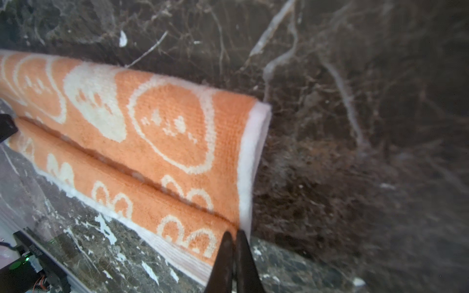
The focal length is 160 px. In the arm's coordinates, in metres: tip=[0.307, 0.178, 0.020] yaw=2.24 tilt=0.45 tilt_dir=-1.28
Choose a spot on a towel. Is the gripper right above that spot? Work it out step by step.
Towel: pixel (149, 143)
Spot straight below the gripper: (239, 227)
Gap right in the image ~ -0.048 m
Gap up in the image ~ 0.051 m
Image right, in the arm's axes = (cos(yaw), sin(yaw)) = (cos(2.24), sin(2.24)) = (-0.620, 0.784)
Image up, in the arm's axes = (-sin(yaw), cos(yaw)) = (-0.784, -0.620)
Move = gap right * image right + gap up * image up = -0.048 * (-0.620, 0.784) + 0.051 * (-0.784, -0.620) = (-0.010, -0.069) m
Goal = tip + move = (0.307, 0.178) + (-0.010, -0.069) = (0.297, 0.109) m
Distance to move = sqrt((-0.010)**2 + (-0.069)**2) = 0.070 m
Lined up (within 0.02 m)? 0.070 >= 0.02, so no
